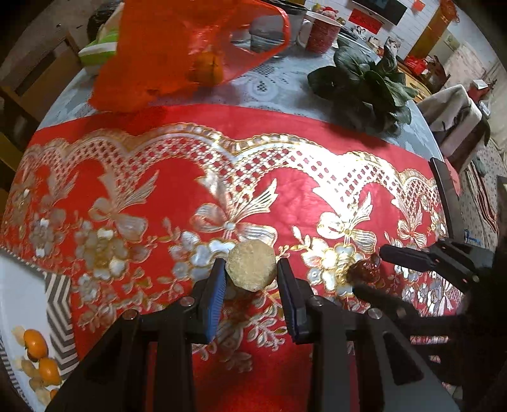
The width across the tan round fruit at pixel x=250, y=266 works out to 3 centimeters.
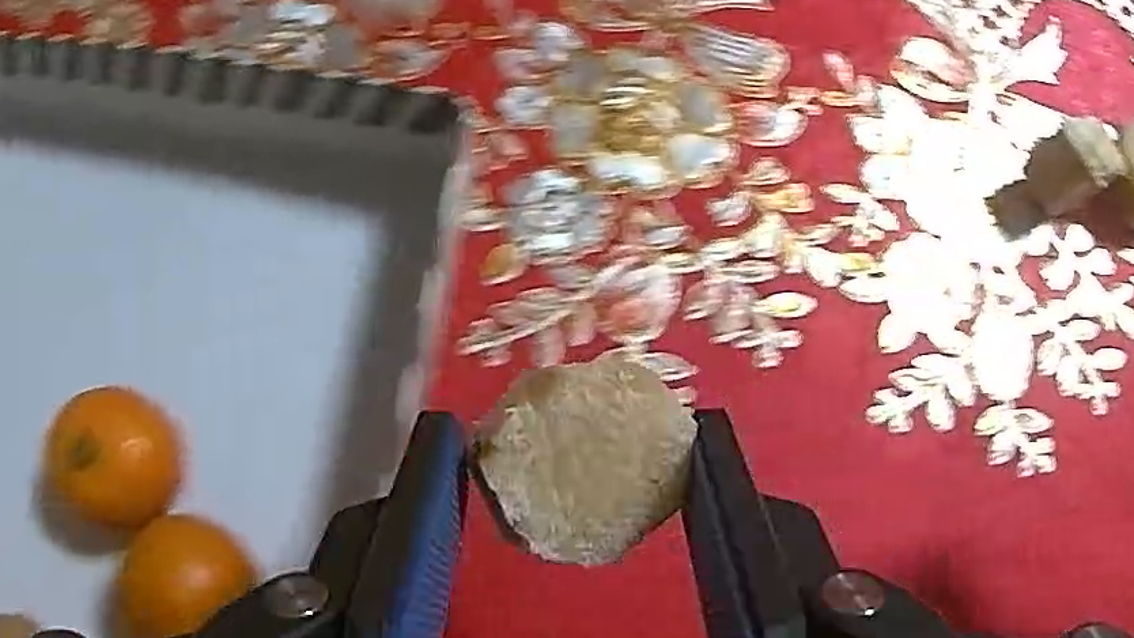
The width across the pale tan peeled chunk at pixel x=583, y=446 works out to 3 centimeters.
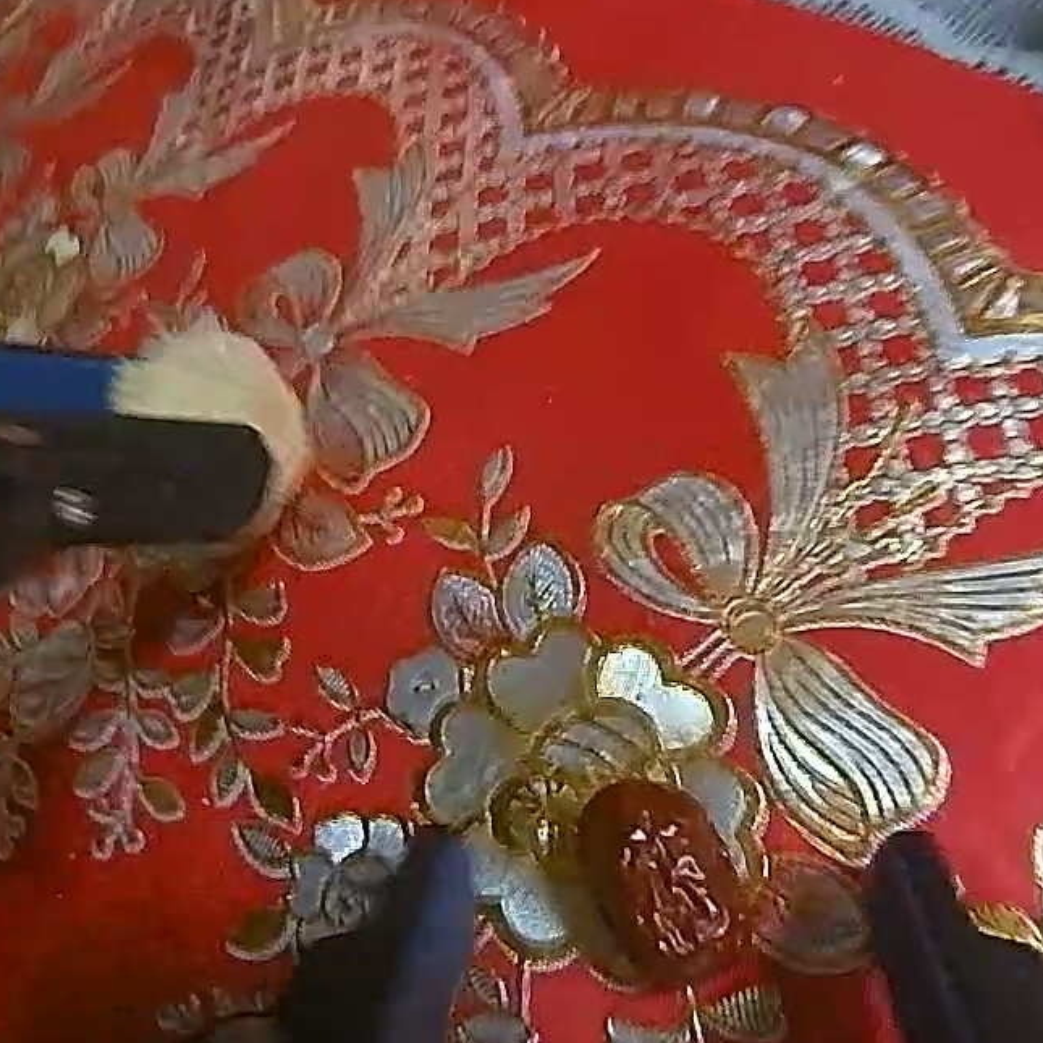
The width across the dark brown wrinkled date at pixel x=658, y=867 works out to 2 centimeters.
